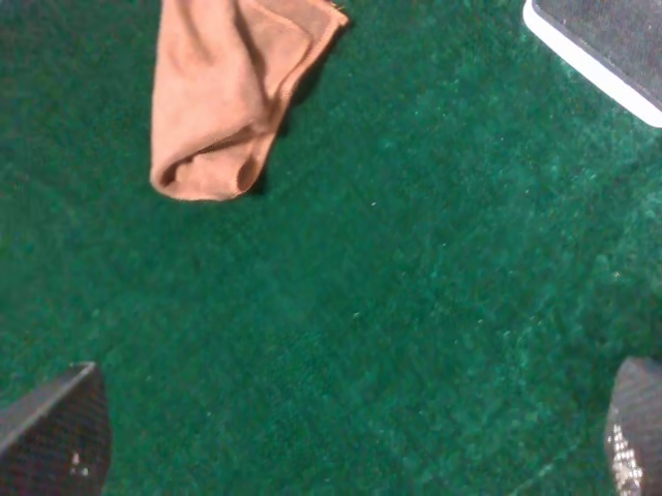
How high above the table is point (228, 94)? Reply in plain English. Its height is 0.040 metres.
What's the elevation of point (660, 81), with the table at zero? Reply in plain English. It's 0.029 metres up.
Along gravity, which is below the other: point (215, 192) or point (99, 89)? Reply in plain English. It's point (99, 89).
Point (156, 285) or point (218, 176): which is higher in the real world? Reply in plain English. It's point (218, 176).
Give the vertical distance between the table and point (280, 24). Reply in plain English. Its height is 0.021 metres.
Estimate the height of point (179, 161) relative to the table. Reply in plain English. It's 0.024 metres up.
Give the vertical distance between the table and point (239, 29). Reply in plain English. Its height is 0.035 metres.
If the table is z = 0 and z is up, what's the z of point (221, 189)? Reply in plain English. Its height is 0.026 metres.
